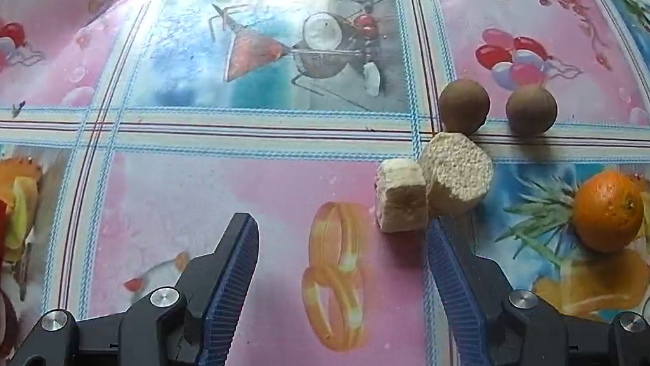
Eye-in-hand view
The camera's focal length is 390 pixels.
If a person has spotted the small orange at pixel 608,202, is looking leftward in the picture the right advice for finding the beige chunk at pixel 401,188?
yes

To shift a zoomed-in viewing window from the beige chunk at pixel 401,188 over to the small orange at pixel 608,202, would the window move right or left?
right

